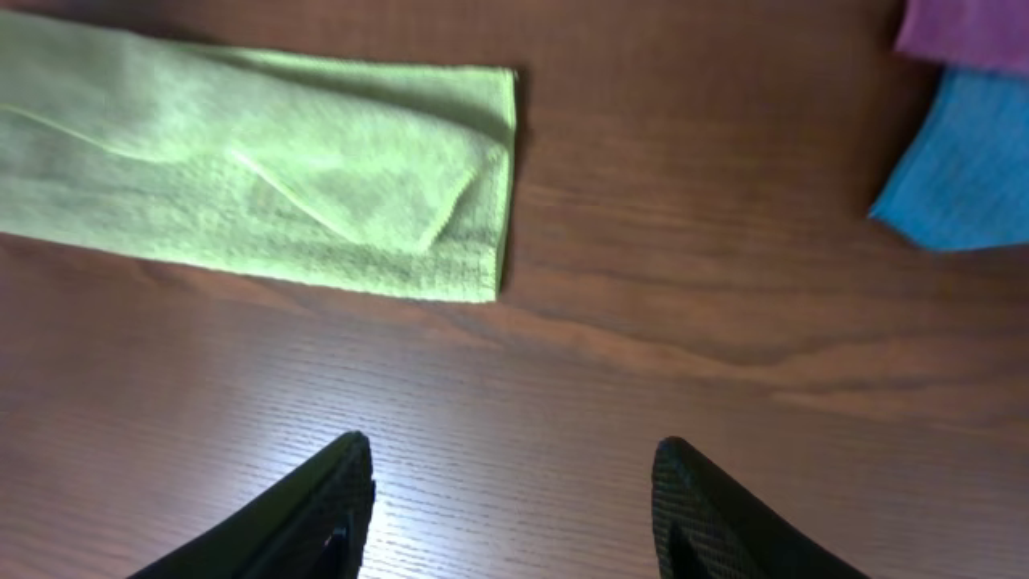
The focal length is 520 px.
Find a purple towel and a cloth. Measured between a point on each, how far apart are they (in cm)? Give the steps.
Purple towel: at (970, 32), depth ≈ 24.3 cm
Cloth: at (306, 169), depth ≈ 27.8 cm
Gap in the image plane ≈ 32.9 cm
Depth gap = 27.8 - 24.3 = 3.5 cm
Distance = √(gap in the image plane² + depth gap²) = √(32.9² + 3.5²) = 33.1 cm
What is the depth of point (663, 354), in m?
0.268
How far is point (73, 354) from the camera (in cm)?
29.5
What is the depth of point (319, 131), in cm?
27.7
